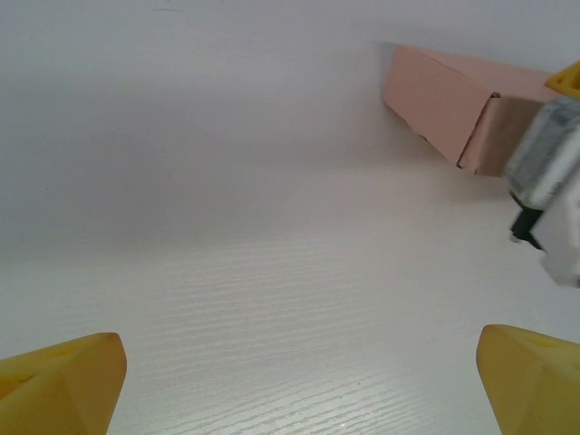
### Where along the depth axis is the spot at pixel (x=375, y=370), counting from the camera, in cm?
23.2

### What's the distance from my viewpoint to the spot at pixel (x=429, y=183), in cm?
26.9

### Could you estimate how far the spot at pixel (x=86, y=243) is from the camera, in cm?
18.4

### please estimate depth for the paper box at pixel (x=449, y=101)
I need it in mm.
181

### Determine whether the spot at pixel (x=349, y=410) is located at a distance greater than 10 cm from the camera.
Yes.

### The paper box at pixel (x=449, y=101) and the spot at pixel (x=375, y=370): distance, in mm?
170

